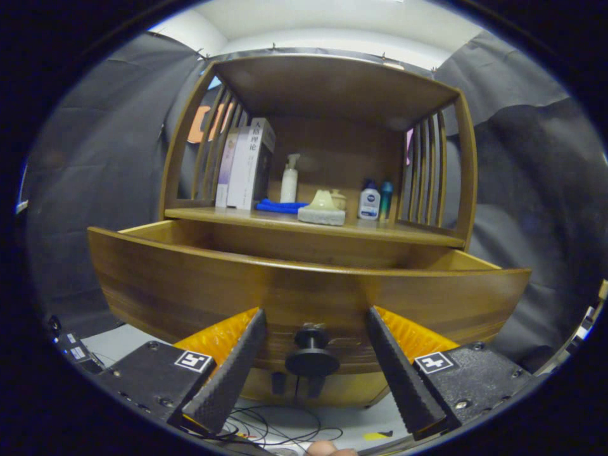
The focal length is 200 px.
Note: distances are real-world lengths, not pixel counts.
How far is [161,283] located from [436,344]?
0.703 feet

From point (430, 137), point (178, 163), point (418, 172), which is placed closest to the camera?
point (178, 163)

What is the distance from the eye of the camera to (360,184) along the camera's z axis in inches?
23.87

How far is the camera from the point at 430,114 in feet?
1.25

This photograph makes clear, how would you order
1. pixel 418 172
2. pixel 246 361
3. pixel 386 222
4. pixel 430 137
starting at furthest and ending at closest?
1. pixel 386 222
2. pixel 418 172
3. pixel 430 137
4. pixel 246 361

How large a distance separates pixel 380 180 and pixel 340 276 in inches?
21.80

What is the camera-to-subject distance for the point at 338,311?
0.467 feet

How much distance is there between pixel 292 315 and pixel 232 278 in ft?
0.18

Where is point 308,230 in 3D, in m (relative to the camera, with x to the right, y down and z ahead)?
(0.007, 0.004, 0.286)

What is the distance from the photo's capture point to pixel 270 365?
15.1cm

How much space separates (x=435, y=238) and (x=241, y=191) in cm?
42.5

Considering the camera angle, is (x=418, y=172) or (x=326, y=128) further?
(x=326, y=128)

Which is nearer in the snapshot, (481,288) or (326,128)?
(481,288)

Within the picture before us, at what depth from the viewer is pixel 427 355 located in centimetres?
6.1

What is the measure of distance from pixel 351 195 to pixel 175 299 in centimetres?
56.7

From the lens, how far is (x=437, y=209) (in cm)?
37.8

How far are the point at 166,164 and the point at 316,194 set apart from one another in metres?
0.27

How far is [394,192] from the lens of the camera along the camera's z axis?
601 mm

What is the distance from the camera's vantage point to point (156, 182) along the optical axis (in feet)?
2.89

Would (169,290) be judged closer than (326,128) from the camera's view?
Yes

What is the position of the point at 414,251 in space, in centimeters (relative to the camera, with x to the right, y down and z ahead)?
(24.4, 5.9, 40.4)

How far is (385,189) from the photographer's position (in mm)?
582

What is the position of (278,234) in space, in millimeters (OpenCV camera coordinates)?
(-52, 15, 413)
